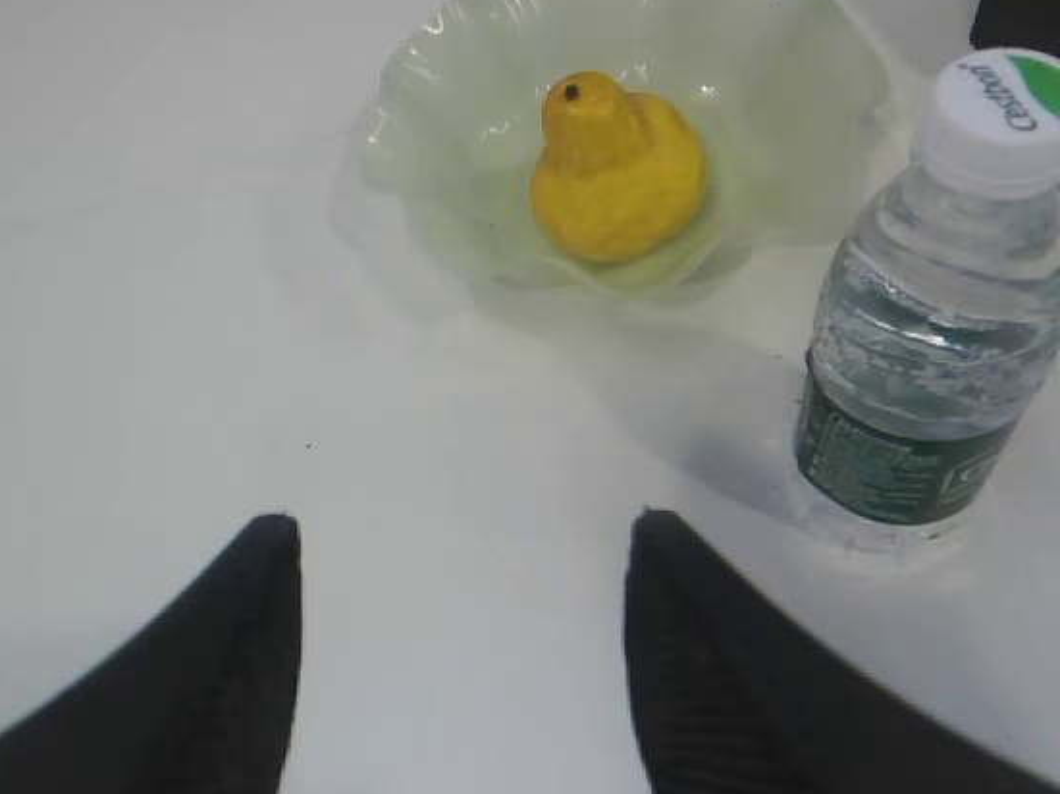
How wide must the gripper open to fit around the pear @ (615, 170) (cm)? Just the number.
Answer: 6.8
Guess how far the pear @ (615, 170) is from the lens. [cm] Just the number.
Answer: 37.6
